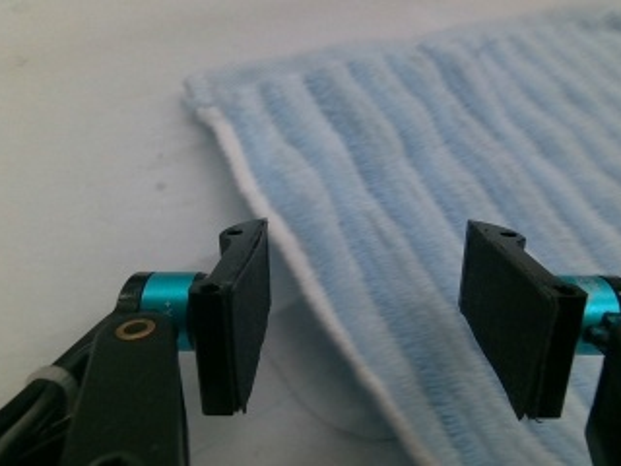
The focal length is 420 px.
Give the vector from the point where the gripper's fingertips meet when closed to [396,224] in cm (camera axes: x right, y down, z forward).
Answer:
(1.3, -1.0, 1.9)

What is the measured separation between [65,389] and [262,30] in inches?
6.30

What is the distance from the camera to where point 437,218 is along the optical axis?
0.135 metres

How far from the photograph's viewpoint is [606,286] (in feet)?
0.244

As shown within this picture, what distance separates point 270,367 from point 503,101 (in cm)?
14.6

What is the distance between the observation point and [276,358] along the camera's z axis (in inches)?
4.13

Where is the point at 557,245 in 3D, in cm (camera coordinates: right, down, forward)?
(8.2, 0.4, 13.6)

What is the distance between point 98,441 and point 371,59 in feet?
0.557

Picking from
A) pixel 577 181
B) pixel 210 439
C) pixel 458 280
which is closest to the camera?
pixel 210 439

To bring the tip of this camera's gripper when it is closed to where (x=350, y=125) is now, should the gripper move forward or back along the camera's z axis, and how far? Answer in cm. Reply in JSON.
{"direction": "forward", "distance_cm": 4.1}

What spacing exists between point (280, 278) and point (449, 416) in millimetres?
55

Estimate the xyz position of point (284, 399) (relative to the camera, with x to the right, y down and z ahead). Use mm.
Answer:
(-6, 39, 100)

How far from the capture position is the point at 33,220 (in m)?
0.117

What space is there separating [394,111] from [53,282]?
0.126 meters

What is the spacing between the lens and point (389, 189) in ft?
0.458

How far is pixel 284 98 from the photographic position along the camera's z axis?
0.158m

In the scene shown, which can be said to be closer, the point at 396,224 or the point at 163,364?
the point at 163,364

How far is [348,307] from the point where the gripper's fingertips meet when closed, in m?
0.013

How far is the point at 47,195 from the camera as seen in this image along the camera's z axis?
12.2 cm

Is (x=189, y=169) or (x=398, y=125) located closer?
(x=189, y=169)

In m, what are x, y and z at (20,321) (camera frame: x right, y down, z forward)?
(-0.069, 0.021, 0.102)

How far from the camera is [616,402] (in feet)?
0.208

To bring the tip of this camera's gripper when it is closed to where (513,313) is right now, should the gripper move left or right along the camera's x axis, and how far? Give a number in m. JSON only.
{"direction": "right", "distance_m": 0.024}

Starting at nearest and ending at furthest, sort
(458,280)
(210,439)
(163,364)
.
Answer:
1. (163,364)
2. (210,439)
3. (458,280)

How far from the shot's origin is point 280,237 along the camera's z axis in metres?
0.124

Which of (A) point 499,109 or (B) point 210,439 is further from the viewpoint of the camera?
(A) point 499,109

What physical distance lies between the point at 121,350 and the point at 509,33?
0.736 feet
